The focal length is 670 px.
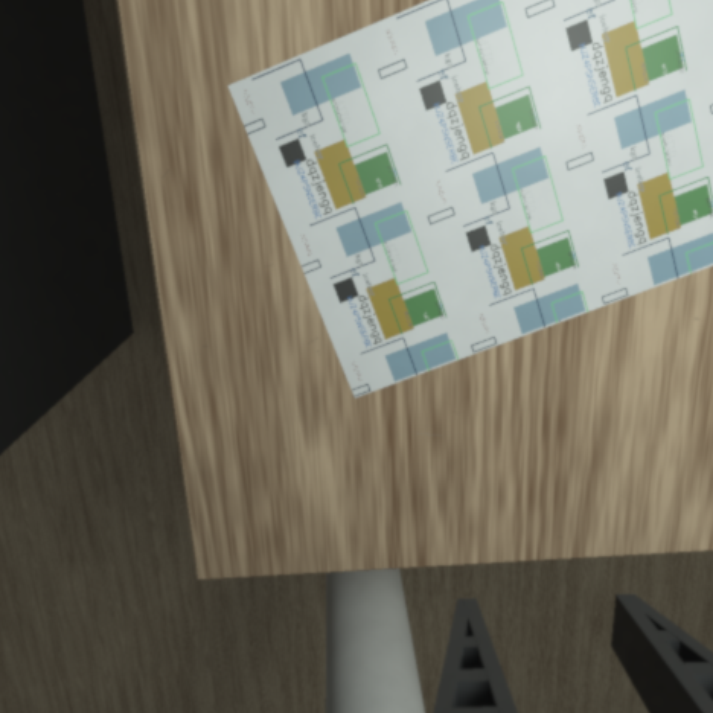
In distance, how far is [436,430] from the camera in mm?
463

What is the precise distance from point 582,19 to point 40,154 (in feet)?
2.53

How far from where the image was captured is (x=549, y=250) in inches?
16.93

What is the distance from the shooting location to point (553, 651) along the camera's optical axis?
154.2 cm

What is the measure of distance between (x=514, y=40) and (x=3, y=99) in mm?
687

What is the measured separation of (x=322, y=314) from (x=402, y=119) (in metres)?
0.13

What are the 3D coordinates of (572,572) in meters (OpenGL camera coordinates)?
(0.480, -0.480, -1.482)

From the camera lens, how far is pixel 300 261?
0.42 metres

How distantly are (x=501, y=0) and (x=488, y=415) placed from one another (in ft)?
0.83

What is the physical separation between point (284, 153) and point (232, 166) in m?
0.03

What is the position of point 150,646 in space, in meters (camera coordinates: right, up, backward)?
(-0.471, -0.662, -1.493)

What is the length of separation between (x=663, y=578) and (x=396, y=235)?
54.58 inches

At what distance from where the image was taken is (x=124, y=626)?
147.5cm

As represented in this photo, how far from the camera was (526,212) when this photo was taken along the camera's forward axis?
42.3cm

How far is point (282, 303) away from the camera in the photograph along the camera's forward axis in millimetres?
433

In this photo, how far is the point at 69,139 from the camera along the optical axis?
1.02 meters

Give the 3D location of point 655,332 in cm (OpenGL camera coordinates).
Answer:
(20.0, 1.6, -44.9)

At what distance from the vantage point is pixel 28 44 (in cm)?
89.7
